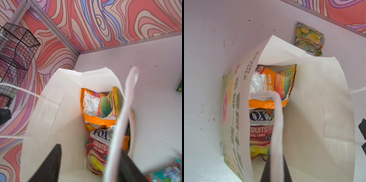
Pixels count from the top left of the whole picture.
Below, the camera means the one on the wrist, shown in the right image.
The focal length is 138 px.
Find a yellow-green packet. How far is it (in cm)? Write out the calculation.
Location: (309, 39)
Opposite edges: (295, 33), (322, 47)
Span in pixels = sqrt((322 - 295)^2 + (47 - 33)^2) = 30 px
Actual span ≈ 11.4 cm
Depth = focal length * actual span / span in pixels = 138 * 11.4 / 30 = 52.4 cm
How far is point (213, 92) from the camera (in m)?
0.376
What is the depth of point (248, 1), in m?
0.455
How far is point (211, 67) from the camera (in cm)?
38.1
